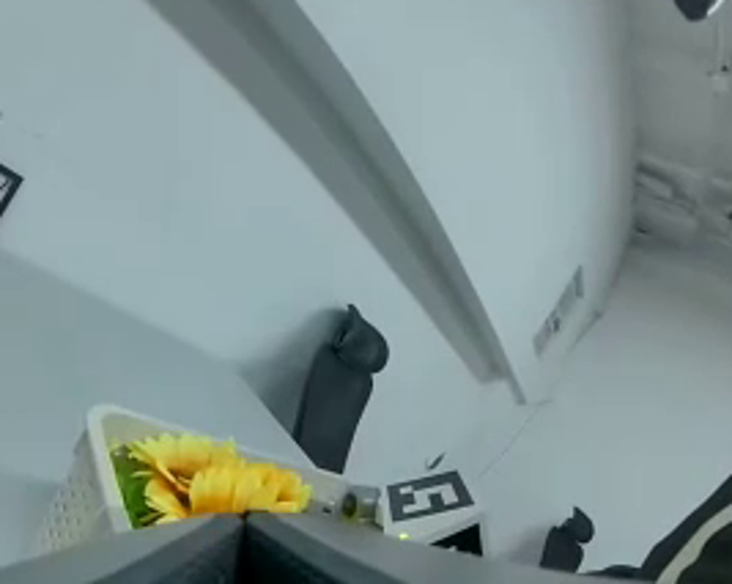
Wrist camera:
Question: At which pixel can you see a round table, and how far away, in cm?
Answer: The camera can't see the round table from here.

Question: Tell me how far into the scene the point at (37, 390) sits, measured from the camera. Answer in cm.
Answer: Around 36.6 centimeters.

Question: Is the point at (585, 286) less than 600 centimeters from the camera?
Answer: yes

Question: Give a pixel on the basket, and its distance along the optical axis in cm.
Answer: (80, 483), 16.2 centimeters

